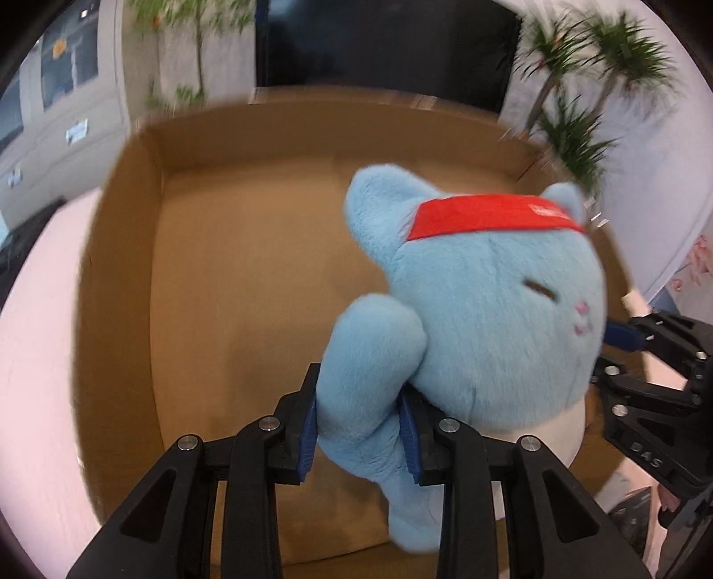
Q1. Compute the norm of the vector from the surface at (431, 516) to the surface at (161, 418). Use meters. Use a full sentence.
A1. The surface at (431, 516) and the surface at (161, 418) sit about 0.155m from each other.

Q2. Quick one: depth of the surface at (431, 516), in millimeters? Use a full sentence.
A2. Relative to the camera, the surface at (431, 516) sits at a depth of 87mm.

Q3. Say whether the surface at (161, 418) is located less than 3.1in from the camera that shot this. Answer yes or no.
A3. no

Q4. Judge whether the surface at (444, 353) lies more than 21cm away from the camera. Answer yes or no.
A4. no

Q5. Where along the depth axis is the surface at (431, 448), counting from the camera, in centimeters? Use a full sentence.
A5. Measured from the camera, the surface at (431, 448) is 7.0cm away.

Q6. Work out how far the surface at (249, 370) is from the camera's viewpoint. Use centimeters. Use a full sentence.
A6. The distance between the lens and the surface at (249, 370) is 14.9cm.

